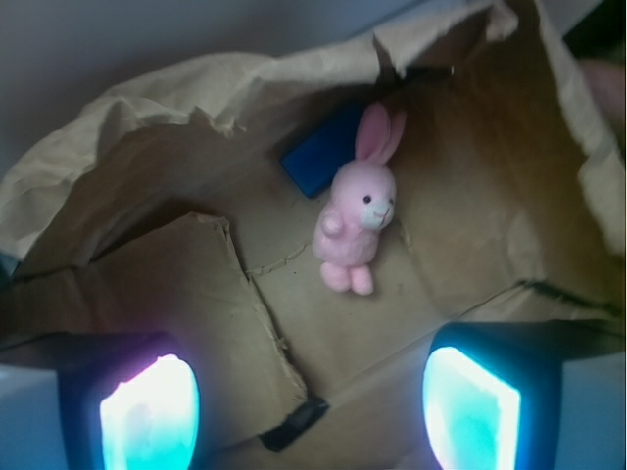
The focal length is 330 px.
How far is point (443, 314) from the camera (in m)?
0.21
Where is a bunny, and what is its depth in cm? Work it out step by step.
Position in the image: (358, 211)
Opposite edges: (330, 190), (393, 206)
Apparent size = sqrt((393 - 330)^2 + (206 - 190)^2) = 65 px
Physical size: about 3.6 cm
Distance from the camera = focal length * physical size / apparent size = 330 * 3.6 / 65 = 18.3 cm
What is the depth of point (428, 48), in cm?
9.8
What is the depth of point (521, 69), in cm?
13.0
